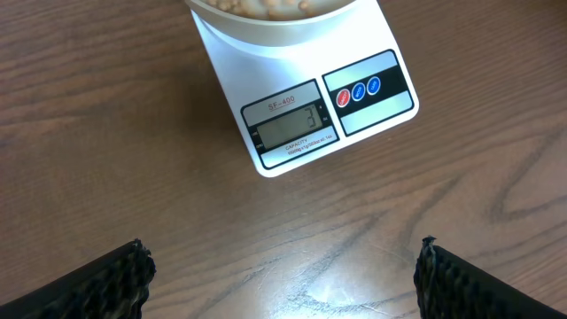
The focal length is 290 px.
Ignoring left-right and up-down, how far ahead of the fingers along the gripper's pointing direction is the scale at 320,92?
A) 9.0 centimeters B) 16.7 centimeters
B) 16.7 centimeters
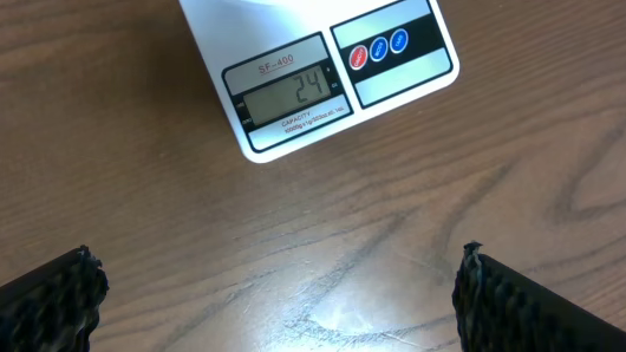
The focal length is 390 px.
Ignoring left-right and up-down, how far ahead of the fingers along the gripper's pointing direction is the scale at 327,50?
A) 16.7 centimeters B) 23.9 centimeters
A) 16.7 centimeters
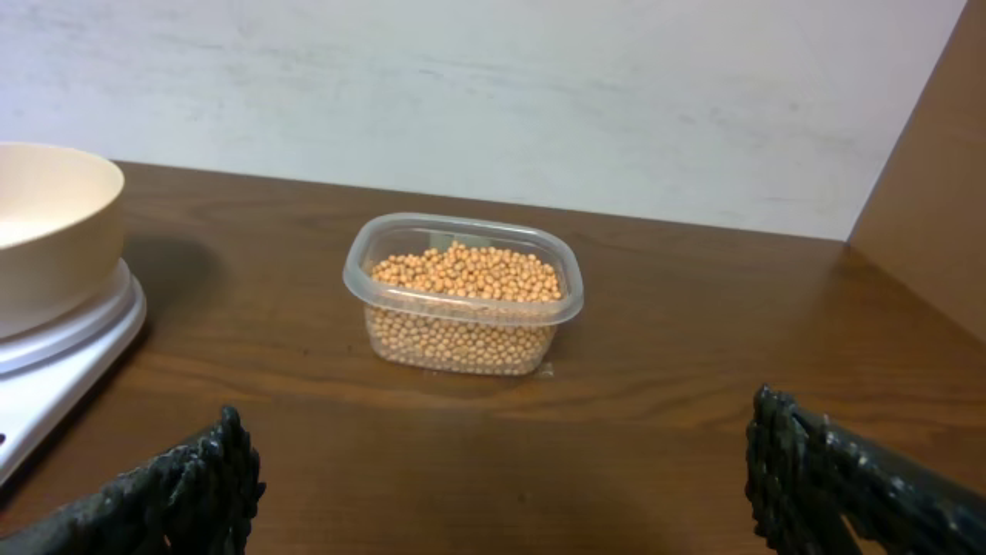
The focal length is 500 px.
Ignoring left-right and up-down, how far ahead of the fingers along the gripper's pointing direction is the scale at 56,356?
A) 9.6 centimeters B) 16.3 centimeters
B) 16.3 centimeters
